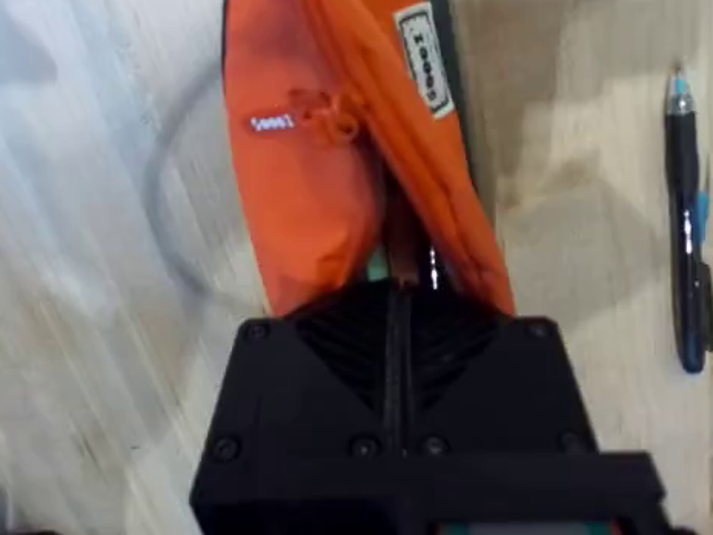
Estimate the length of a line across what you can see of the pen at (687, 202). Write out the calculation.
Real size ≈ 14.2 cm
Opposite edges: (681, 69), (696, 372)
Size in pixels = √((696 - 681)² + (372 - 69)²) = 303 px
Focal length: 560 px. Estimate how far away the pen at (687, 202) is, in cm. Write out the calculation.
Distance from the camera = focal length · real size / size in pixels = 560 · 14.2 / 303 = 26.2 cm
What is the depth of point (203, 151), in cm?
24.8
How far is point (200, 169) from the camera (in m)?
0.251
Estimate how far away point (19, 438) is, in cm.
31.5
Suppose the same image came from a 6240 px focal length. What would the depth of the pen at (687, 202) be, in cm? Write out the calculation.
Distance from the camera = focal length · real size / size in pixels = 6240 · 14.2 / 303 = 292.4 cm
